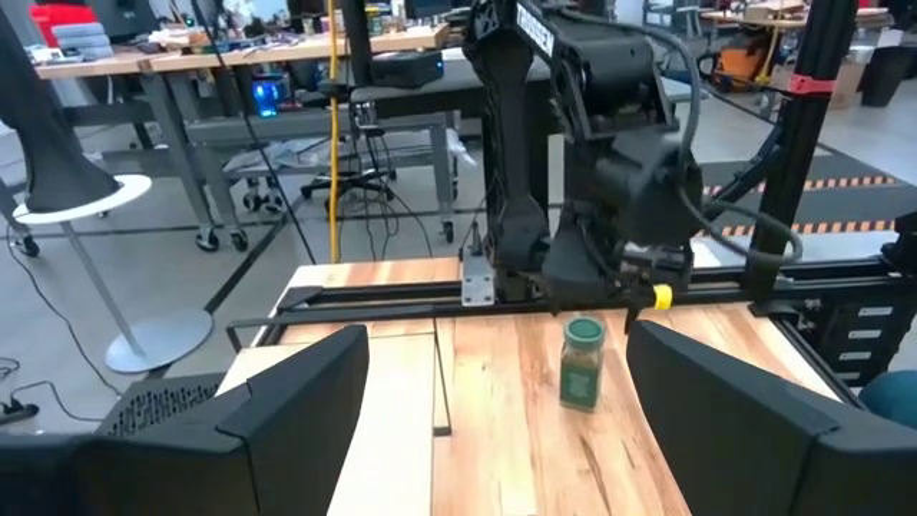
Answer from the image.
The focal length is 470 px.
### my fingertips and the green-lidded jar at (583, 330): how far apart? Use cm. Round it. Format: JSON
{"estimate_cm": 43}

